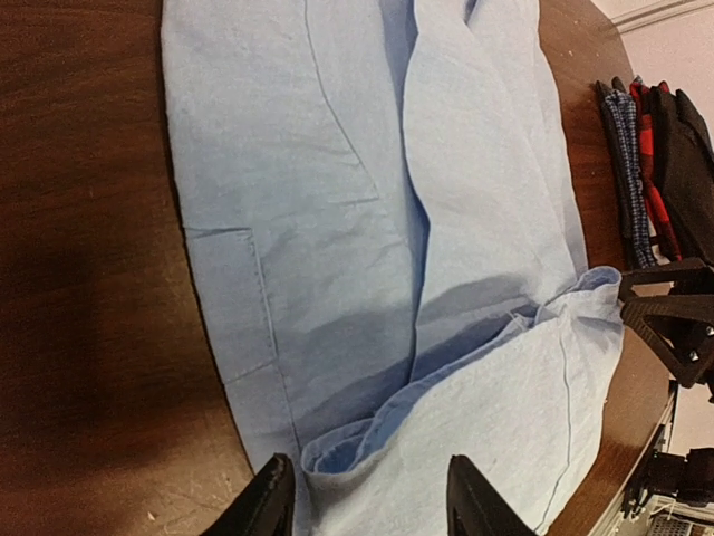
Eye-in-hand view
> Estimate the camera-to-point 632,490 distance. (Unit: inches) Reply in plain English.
Point 632,490 lies at roughly 15.4 inches from the camera.
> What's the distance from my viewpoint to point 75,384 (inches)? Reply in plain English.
The z-distance from the camera to point 75,384 is 3.6 inches.
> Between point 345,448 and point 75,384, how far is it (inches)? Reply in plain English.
The straight-line distance between point 75,384 and point 345,448 is 3.8 inches.
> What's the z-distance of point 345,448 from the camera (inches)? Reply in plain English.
Looking through the camera, point 345,448 is about 5.0 inches away.
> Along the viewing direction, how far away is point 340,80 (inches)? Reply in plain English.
Looking through the camera, point 340,80 is about 5.4 inches away.
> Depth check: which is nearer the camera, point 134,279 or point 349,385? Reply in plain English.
Depth-wise, of point 134,279 and point 349,385, the nearer is point 134,279.
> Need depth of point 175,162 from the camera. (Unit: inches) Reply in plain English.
In camera coordinates, point 175,162 has a depth of 4.2 inches.
